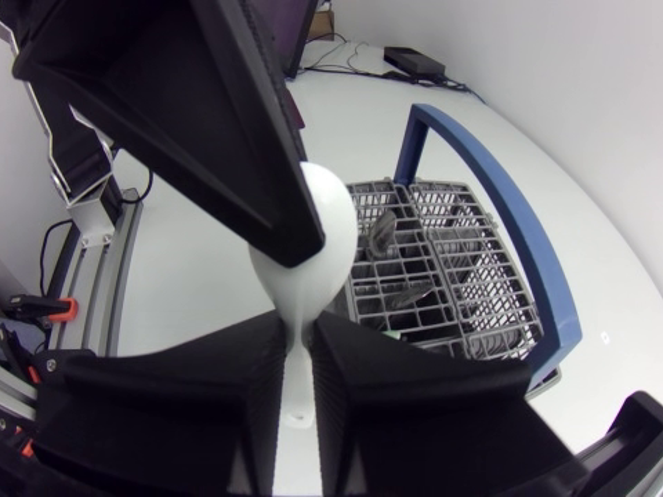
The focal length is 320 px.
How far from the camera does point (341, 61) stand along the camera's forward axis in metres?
0.977

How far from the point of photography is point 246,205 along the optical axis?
0.210ft

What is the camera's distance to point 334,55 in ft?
3.401

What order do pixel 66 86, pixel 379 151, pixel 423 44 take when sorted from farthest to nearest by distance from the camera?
pixel 423 44 → pixel 379 151 → pixel 66 86

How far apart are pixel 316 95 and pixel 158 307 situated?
642mm

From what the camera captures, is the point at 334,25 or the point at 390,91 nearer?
the point at 390,91

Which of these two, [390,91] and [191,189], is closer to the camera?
[191,189]

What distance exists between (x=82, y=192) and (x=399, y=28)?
134.8cm

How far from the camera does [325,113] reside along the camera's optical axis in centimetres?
66.2

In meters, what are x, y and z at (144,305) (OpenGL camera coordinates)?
(-0.222, -0.072, -0.325)

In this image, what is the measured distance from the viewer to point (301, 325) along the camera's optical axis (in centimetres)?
9.2

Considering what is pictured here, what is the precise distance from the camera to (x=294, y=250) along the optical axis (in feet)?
0.227

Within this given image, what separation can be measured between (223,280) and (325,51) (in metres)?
1.104

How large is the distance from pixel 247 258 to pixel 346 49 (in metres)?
1.143

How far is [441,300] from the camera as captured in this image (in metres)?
0.218

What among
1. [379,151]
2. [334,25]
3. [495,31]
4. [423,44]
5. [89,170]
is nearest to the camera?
[89,170]

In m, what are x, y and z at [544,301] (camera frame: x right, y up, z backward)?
(0.090, -0.023, -0.108)

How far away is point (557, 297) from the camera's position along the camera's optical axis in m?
0.106

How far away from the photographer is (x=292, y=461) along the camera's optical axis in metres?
0.231

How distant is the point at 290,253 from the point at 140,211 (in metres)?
0.463

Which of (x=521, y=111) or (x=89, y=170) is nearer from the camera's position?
(x=89, y=170)

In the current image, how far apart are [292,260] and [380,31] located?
160.9 centimetres

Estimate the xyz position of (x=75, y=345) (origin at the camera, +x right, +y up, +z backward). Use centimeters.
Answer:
(-26.8, -11.0, -24.0)
